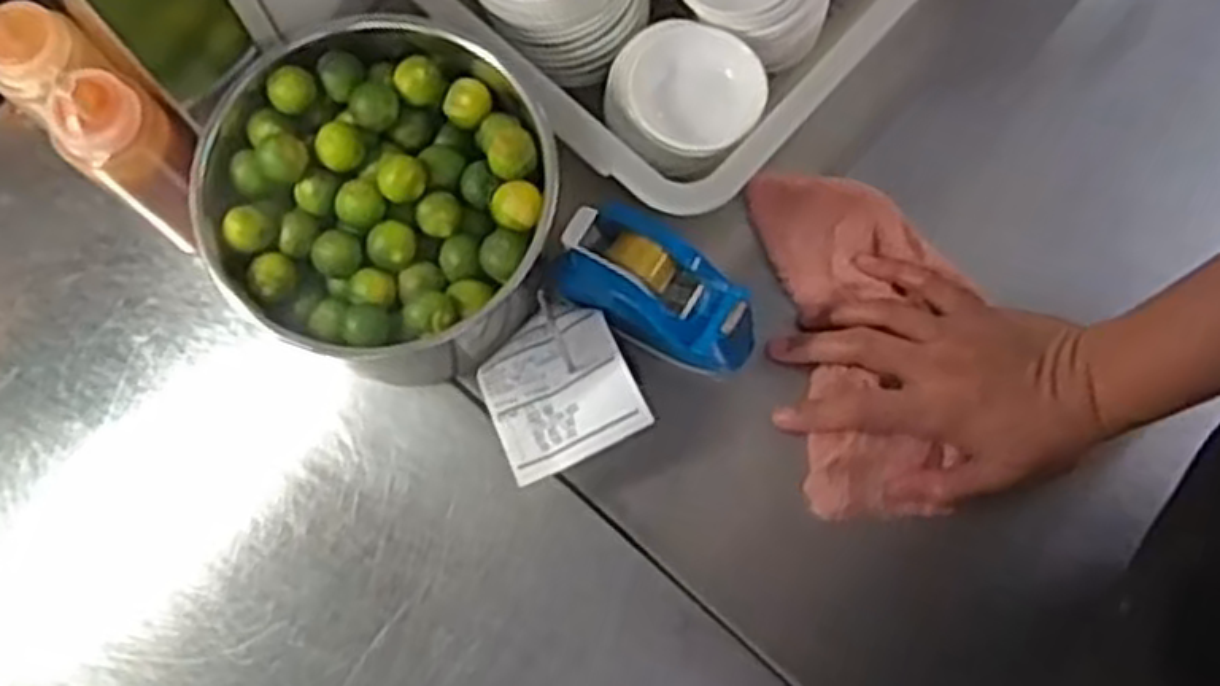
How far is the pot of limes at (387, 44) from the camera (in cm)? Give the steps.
Edge pixels: (392, 14), (392, 385)
True size ≈ 20.0 cm
Apparent size = 385 - 14 = 371 px
Focal length ≈ 1110 px
Distance = focal length · true size / apparent size = 1110 · 20.0 / 371 = 59.8 cm
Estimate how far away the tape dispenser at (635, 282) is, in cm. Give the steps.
Edge pixels: (566, 228), (751, 354)
True size ≈ 12.3 cm
Apparent size = √((751 - 566)² + (354 - 228)²) = 224 px
Distance = focal length · true size / apparent size = 1110 · 12.3 / 224 = 61.0 cm
